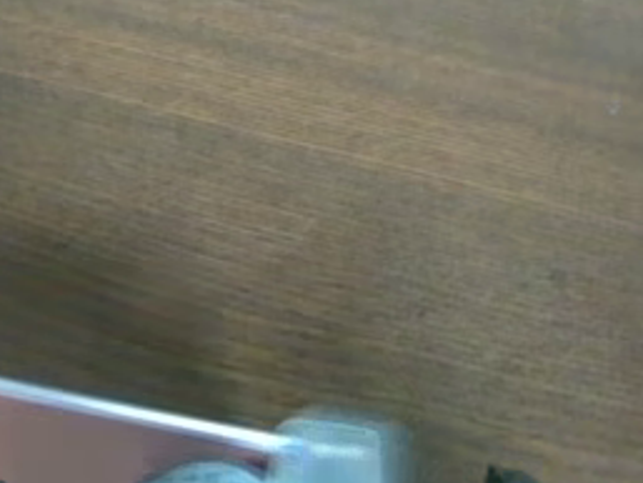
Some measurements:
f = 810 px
Prompt: For point (151, 356) and point (641, 369), which is farther from the camera?
Response: point (641, 369)

Prompt: What's the distance from my viewpoint to point (308, 163)? Measure in m.
Response: 0.313 metres

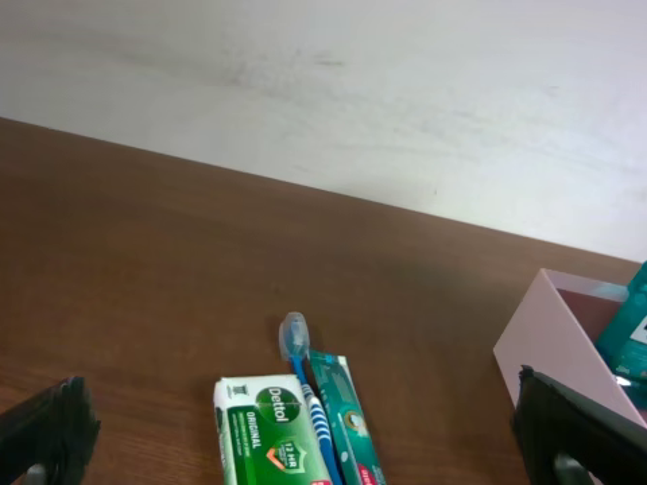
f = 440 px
Prompt: For point (329, 66) and point (454, 349), which is farther from the camera?
Response: point (329, 66)

Prompt: What's the distance from my viewpoint to point (551, 314)? Measure in m.
Response: 0.327 metres

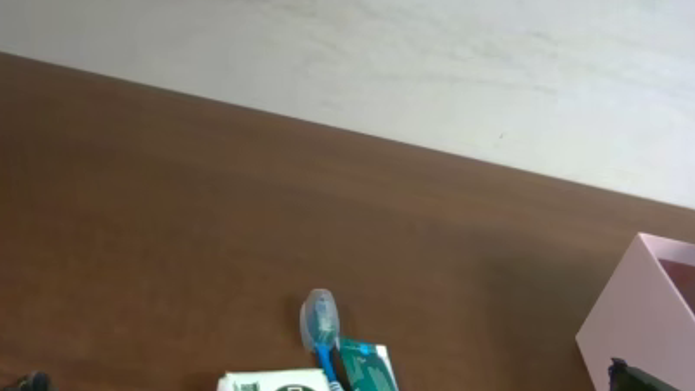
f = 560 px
Prompt: What's the distance from my viewpoint to point (579, 141)? Measure in m.
Response: 0.615 metres

